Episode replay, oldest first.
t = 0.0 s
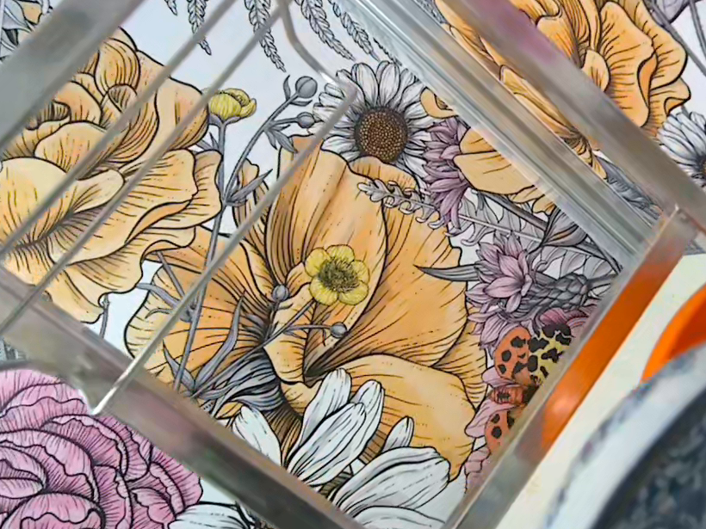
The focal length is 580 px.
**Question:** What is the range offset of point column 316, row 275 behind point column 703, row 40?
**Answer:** 30.8 cm

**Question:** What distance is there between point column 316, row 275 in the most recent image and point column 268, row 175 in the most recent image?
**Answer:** 10.3 cm

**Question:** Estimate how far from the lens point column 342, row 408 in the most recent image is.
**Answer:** 61.2 cm

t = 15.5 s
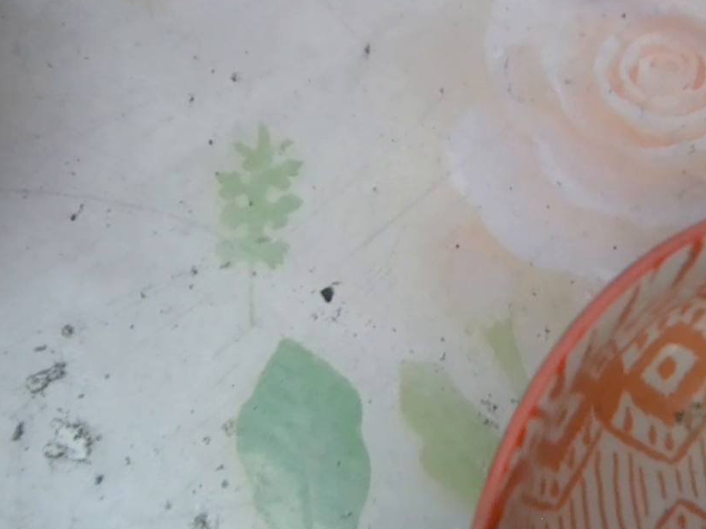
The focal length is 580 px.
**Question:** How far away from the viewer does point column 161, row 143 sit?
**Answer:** 17.2 cm

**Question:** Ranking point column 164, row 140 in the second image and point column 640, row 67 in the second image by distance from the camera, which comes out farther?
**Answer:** point column 164, row 140 in the second image

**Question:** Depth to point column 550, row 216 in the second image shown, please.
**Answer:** 14.2 cm

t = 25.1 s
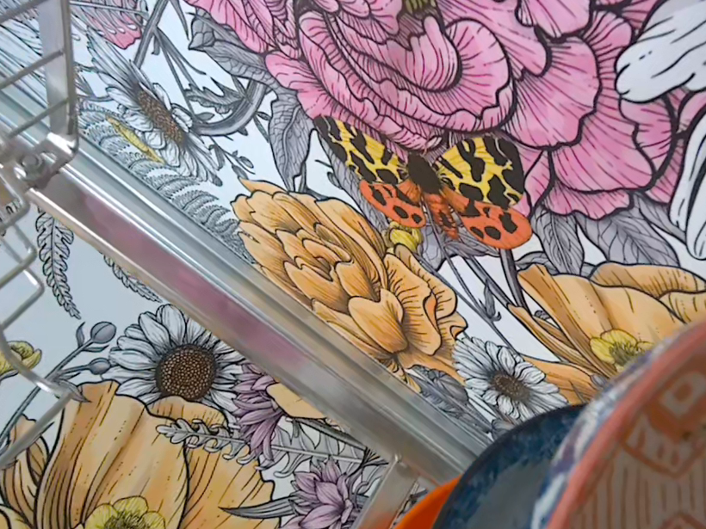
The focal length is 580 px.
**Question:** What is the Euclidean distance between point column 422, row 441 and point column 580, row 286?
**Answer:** 14.1 cm

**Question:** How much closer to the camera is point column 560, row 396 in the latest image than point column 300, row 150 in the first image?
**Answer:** 16.5 cm

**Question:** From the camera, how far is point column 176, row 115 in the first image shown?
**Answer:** 62.2 cm

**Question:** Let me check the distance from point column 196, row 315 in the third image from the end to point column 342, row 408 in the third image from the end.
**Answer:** 16.1 cm

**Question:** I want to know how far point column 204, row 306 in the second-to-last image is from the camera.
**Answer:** 16.2 cm

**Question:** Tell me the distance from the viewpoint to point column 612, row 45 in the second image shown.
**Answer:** 14.4 cm

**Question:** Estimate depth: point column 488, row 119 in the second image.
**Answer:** 15.0 cm

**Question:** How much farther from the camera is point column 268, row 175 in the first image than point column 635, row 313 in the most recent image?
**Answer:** 30.6 cm

